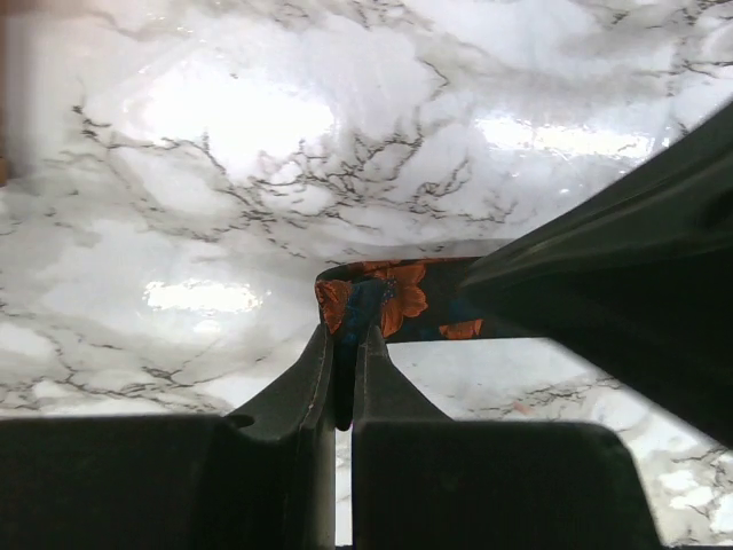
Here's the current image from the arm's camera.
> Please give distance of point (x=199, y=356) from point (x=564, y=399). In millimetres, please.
194 millimetres
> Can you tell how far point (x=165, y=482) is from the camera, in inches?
1.2 inches
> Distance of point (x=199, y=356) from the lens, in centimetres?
21.8 centimetres
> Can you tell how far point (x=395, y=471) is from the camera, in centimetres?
3.2 centimetres
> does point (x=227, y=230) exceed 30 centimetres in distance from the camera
Nope
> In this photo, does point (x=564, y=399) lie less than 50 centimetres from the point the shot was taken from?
Yep
